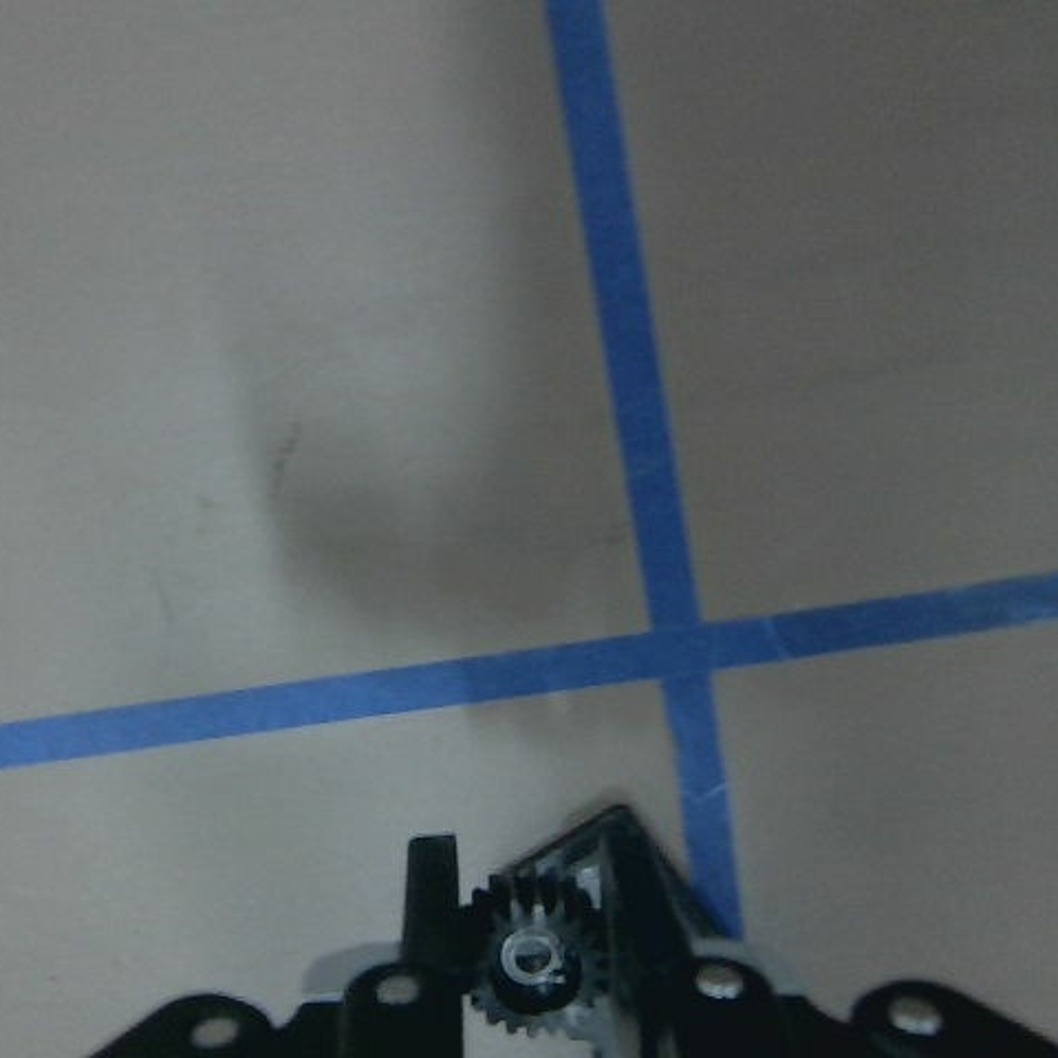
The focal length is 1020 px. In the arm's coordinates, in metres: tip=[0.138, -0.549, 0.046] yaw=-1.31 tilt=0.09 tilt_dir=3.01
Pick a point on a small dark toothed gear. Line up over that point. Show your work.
Small dark toothed gear: pixel (543, 964)
Going straight down, the gripper lands at: (528, 899)
Offset right in the image ~ 0.002 m
Offset up in the image ~ -0.006 m
Image right, in the arm's axes = (cos(yaw), sin(yaw)) = (cos(-1.31), sin(-1.31)) = (0.258, -0.966)
Image up, in the arm's axes = (-sin(yaw), cos(yaw)) = (0.966, 0.258)
Move = offset right * image right + offset up * image up = 0.002 * (0.258, -0.966) + (-0.006) * (0.966, 0.258) = (-0.005, -0.003) m
Target = tip + move = (0.138, -0.549) + (-0.005, -0.003) = (0.133, -0.552) m
Length of the move = sqrt((-0.005)**2 + (-0.003)**2) = 0.006 m
Already lined up (within 0.02 m)? 0.006 < 0.02, so yes
